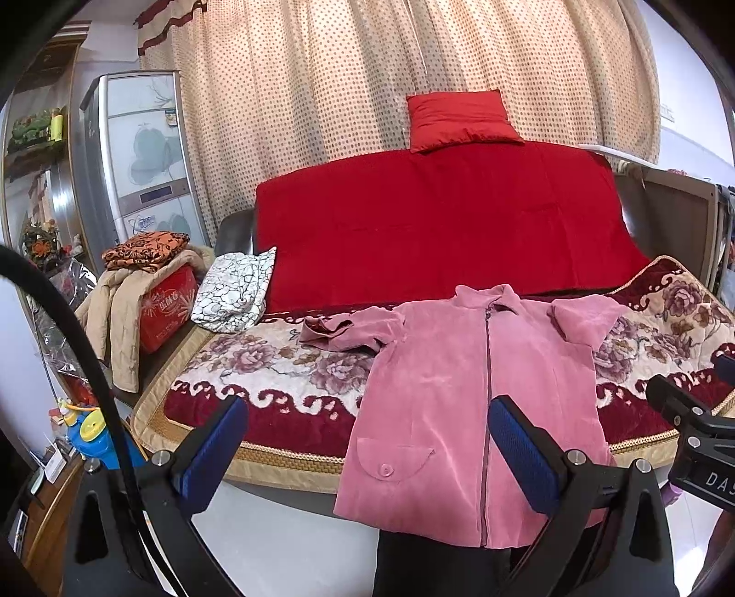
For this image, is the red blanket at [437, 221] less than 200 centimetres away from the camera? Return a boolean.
true

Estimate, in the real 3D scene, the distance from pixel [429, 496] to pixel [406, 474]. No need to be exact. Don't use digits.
five centimetres

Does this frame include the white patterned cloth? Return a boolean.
true

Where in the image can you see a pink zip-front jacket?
[464, 391]

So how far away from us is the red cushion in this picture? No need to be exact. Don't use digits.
seventy-nine centimetres

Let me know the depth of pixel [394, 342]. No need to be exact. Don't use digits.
fifty-three centimetres

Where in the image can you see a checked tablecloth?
not in view

